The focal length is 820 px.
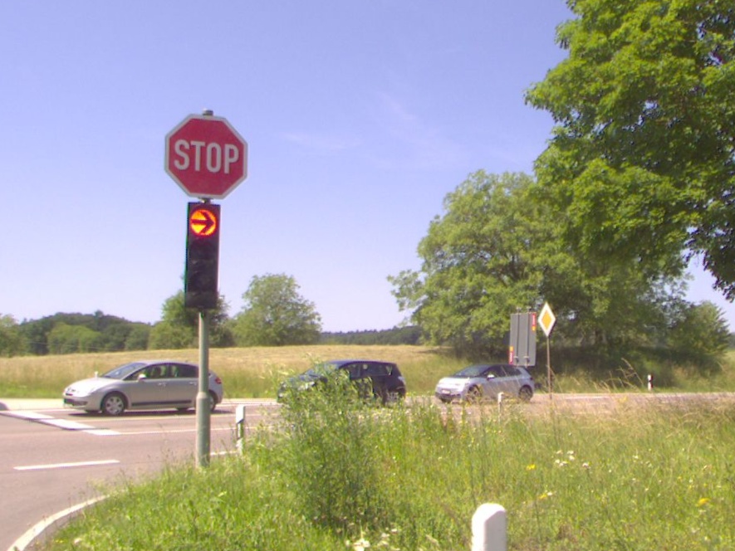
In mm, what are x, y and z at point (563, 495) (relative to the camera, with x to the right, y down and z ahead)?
(1703, 1833, 6816)

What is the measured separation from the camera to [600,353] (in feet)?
183

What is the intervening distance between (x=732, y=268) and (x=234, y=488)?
9.93m

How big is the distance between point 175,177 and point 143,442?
26.3ft

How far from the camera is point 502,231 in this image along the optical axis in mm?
51175

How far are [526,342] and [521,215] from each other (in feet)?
41.6

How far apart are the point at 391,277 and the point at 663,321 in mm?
20422

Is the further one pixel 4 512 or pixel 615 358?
pixel 615 358

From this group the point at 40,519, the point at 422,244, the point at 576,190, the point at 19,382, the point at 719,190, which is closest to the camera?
the point at 40,519

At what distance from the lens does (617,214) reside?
13.9m

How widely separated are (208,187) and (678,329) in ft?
174

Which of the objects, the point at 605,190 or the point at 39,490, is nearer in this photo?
the point at 39,490

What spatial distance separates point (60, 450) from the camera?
14.7 m

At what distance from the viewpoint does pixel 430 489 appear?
7801 millimetres

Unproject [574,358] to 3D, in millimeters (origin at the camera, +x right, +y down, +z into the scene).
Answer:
(13833, 5263, 53095)

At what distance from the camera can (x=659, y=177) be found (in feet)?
42.8

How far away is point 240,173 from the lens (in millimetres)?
9710

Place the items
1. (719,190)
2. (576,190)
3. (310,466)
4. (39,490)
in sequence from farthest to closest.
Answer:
(576,190), (719,190), (39,490), (310,466)

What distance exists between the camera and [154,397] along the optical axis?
2292cm

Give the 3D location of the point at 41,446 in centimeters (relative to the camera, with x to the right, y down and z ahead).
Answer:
(-587, 301, 1531)

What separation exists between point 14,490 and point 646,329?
51.3m

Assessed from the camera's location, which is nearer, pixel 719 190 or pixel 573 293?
pixel 719 190

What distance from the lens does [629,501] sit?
6312 mm
